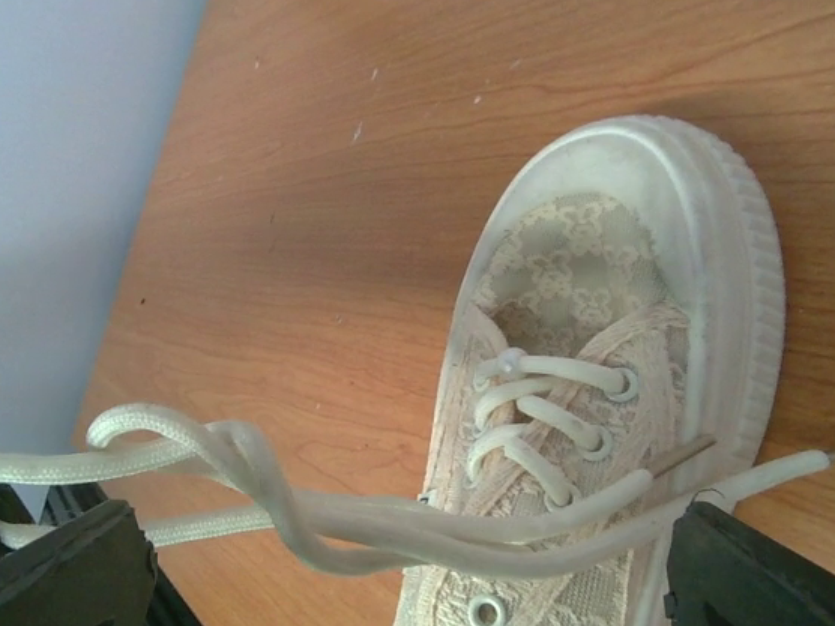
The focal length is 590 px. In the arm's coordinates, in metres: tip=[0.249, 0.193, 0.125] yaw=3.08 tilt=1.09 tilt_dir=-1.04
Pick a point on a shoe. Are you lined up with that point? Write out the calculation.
Shoe: at (610, 371)
Going straight down, the gripper lands at: (592, 542)
Gap right in the picture ≈ 0.006 m
Gap up in the picture ≈ 0.040 m
Picture right, in the arm's axes = (cos(yaw), sin(yaw)) = (cos(3.08), sin(3.08)) = (-0.998, 0.062)
Picture up, in the arm's axes = (-sin(yaw), cos(yaw)) = (-0.062, -0.998)
Move = gap right × picture right + gap up × picture up = 0.006 × (-0.998, 0.062) + 0.040 × (-0.062, -0.998) = (-0.008, -0.040) m
Target = tip + move = (0.249, 0.193) + (-0.008, -0.040) = (0.241, 0.153) m
Distance to move = √((-0.008)² + (-0.040)²) = 0.041 m
Lined up (within 0.02 m)? 0.041 ≥ 0.02, so no
